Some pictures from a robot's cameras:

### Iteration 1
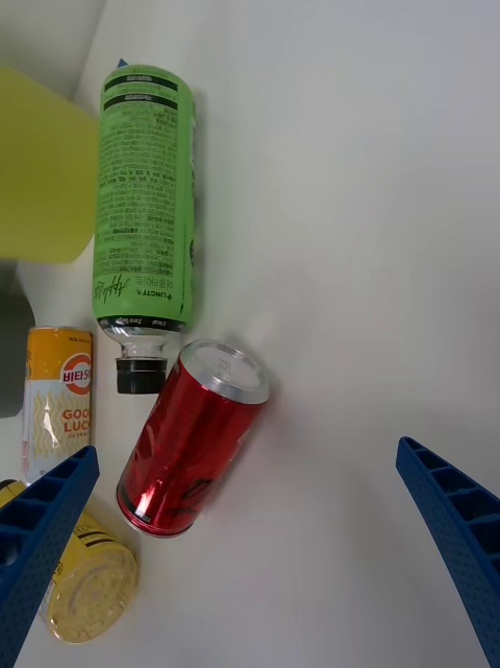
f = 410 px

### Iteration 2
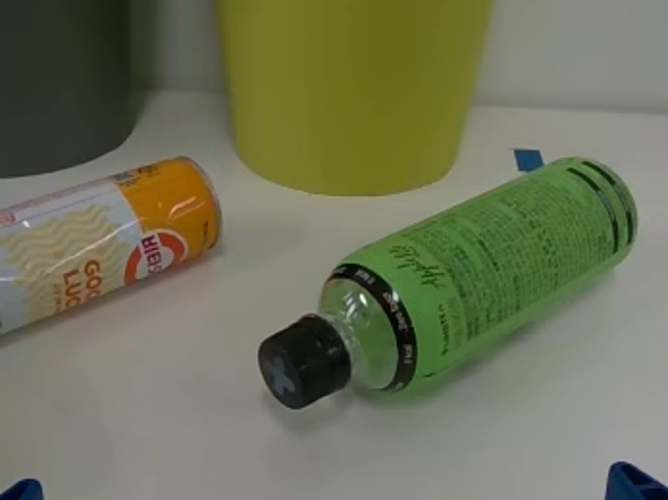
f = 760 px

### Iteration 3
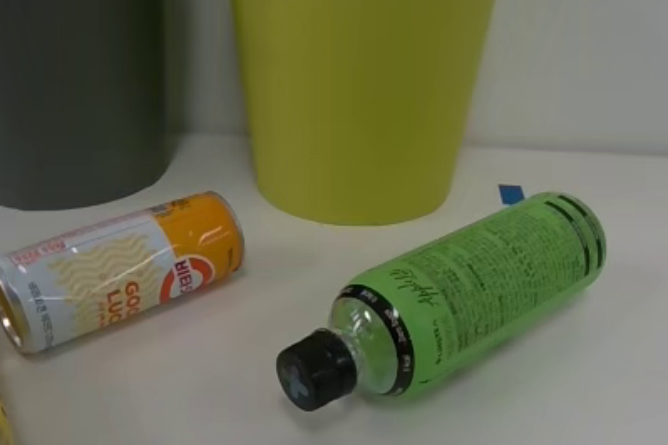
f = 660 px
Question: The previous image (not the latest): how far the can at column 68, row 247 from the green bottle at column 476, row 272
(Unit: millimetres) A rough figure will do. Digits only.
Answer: 182

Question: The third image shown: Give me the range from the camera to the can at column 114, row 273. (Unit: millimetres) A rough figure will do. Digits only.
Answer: 344

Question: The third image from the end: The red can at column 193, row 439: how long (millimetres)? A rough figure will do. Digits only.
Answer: 109

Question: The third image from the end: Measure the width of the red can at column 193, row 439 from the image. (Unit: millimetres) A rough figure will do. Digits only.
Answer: 50

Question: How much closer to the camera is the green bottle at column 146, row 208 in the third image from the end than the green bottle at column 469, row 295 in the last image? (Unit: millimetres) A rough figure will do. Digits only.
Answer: 65

